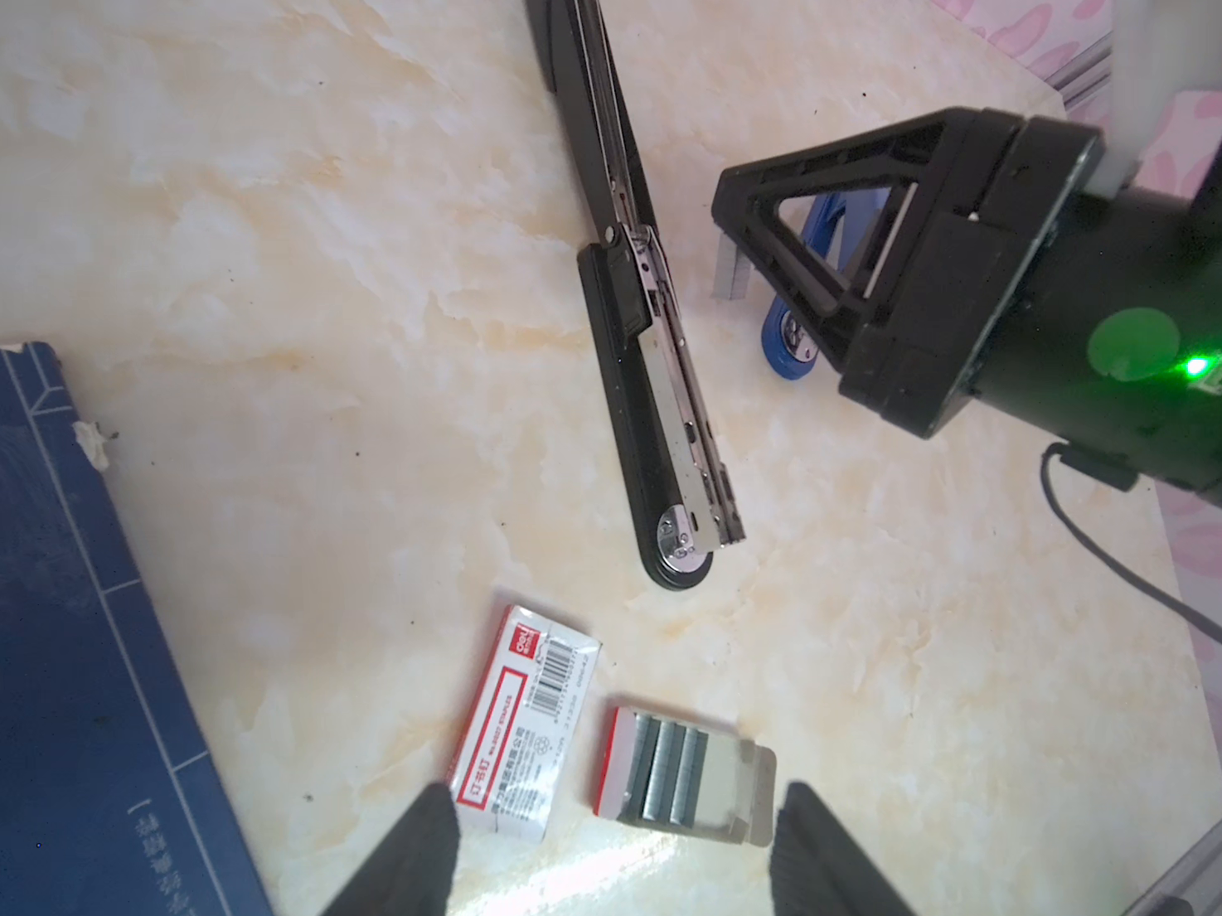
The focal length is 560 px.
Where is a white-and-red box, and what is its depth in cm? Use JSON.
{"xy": [543, 657], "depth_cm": 20.6}
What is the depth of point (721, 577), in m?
0.269
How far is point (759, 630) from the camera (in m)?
0.275
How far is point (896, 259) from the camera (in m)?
0.136
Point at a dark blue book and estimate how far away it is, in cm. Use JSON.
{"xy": [46, 861], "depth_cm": 13.6}
